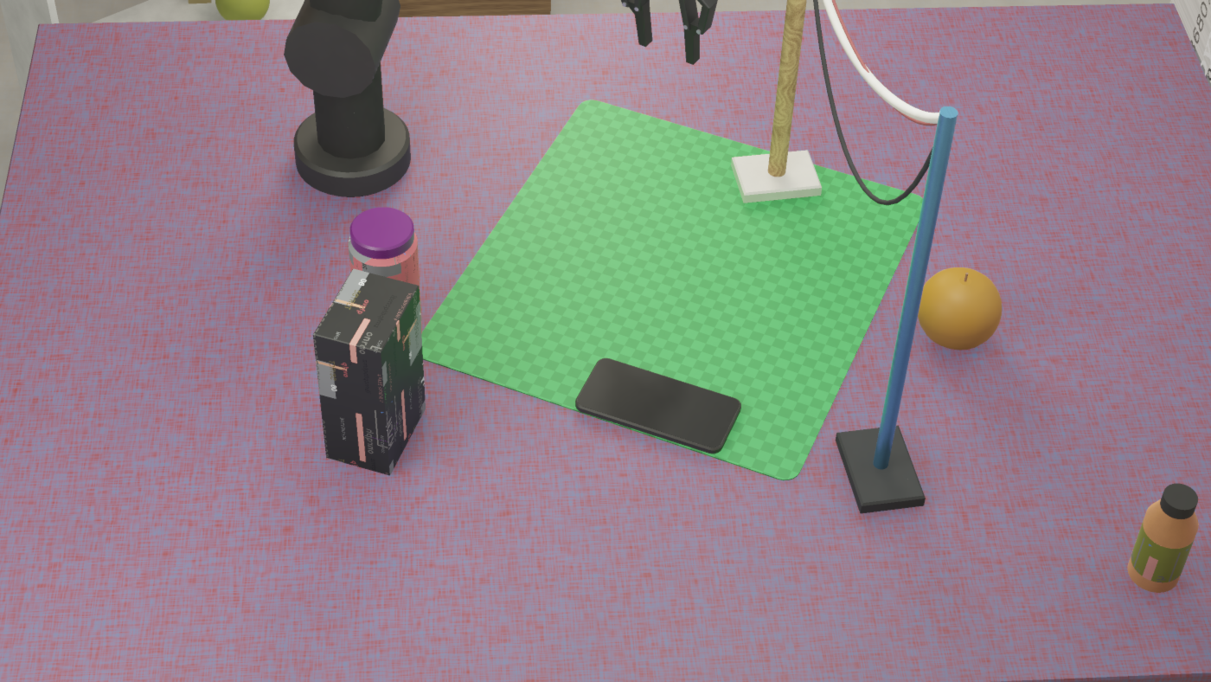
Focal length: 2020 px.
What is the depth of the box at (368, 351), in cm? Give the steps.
Actual size ≈ 19.1 cm
Opposite edges: (364, 272), (374, 471)
Apparent size = sqrt((374 - 364)^2 + (471 - 272)^2) = 199 px
Depth = focal length * actual size / apparent size = 2020 * 19.1 / 199 = 193.9 cm
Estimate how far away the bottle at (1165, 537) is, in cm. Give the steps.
Actual size ≈ 4.5 cm
Opposite edges: (1140, 528), (1190, 546)
Apparent size = sqrt((1190 - 1140)^2 + (546 - 528)^2) = 53 px
Depth = focal length * actual size / apparent size = 2020 * 4.5 / 53 = 171.5 cm
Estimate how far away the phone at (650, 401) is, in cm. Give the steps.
Actual size ≈ 14.9 cm
Opposite edges: (586, 381), (731, 428)
Apparent size = sqrt((731 - 586)^2 + (428 - 381)^2) = 152 px
Depth = focal length * actual size / apparent size = 2020 * 14.9 / 152 = 198.0 cm
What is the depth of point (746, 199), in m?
2.16
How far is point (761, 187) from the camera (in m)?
2.16
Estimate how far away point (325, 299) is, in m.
2.05
